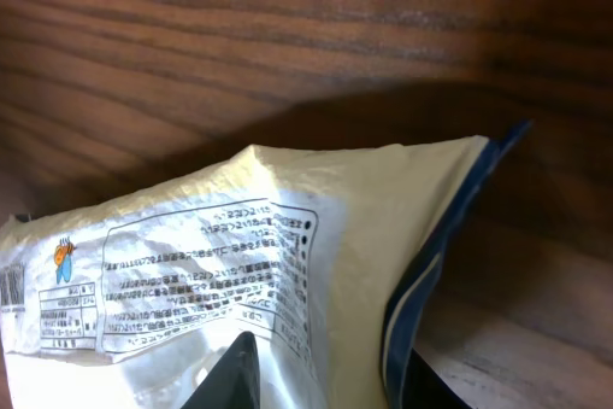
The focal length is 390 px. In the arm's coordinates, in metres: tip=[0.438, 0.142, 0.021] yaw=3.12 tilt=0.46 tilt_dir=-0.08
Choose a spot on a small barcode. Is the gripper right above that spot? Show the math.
Small barcode: pixel (11, 273)
Where the gripper would land: (302, 359)
Error right in the image ≈ -0.142 m
Error up in the image ≈ -0.018 m, ignoring height (the point only appears above the landing spot because of the viewpoint)
Image right, in the arm's axes = (cos(yaw), sin(yaw)) = (cos(3.12), sin(3.12)) = (-1.000, 0.022)
Image up, in the arm's axes = (-sin(yaw), cos(yaw)) = (-0.022, -1.000)
Move = error right × image right + error up × image up = -0.142 × (-1.000, 0.022) + (-0.018) × (-0.022, -1.000) = (0.142, 0.015) m
Target = tip + move = (0.438, 0.142) + (0.142, 0.015) = (0.580, 0.157) m
Distance to move = √(0.142² + 0.015²) = 0.143 m
Lined up (within 0.02 m)? 0.143 ≥ 0.02, so no
